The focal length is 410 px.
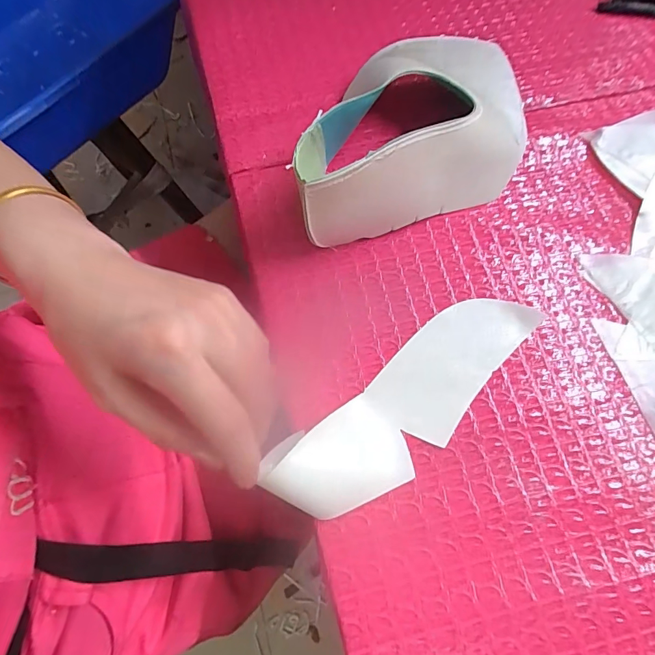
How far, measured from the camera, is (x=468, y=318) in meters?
0.30

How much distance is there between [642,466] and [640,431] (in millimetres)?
23

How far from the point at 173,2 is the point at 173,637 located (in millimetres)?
1023

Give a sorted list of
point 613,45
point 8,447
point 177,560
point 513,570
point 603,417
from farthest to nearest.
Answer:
point 613,45, point 177,560, point 603,417, point 513,570, point 8,447

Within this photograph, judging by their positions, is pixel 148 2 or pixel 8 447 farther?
pixel 148 2

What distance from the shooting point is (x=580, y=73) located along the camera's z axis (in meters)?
0.39

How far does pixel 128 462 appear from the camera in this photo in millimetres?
306

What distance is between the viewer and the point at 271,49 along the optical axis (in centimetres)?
41.3

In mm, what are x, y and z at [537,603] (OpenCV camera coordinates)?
(121, 159, 235)

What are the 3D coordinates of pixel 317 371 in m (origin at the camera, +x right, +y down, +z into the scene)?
(-0.007, 0.031, 0.291)

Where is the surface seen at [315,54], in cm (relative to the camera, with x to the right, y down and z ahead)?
(-1.2, -27.1, 40.6)

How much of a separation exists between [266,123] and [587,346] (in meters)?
0.32

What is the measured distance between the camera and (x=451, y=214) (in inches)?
13.13

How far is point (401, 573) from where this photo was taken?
24.2 centimetres

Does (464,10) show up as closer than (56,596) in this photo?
No

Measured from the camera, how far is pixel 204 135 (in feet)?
4.91

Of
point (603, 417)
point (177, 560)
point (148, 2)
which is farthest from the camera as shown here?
point (148, 2)

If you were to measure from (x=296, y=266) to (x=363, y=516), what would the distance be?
0.599ft

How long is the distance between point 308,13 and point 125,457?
1.518 ft

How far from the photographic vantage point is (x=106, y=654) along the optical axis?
0.28m

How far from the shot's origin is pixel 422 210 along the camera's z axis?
32.3 cm

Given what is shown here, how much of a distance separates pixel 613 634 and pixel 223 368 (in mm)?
266
